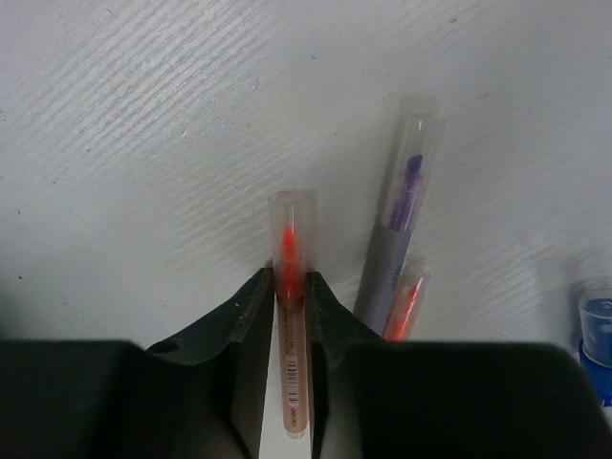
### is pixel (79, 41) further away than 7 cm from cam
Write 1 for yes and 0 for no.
1

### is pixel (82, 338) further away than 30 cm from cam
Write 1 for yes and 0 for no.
0

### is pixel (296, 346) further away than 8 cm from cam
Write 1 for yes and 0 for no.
1

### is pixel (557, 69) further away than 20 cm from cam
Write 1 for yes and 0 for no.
0

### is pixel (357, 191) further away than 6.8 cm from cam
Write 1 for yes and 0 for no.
1

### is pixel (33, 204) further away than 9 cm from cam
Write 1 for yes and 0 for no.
1

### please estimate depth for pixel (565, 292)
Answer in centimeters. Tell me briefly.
15 cm or so.

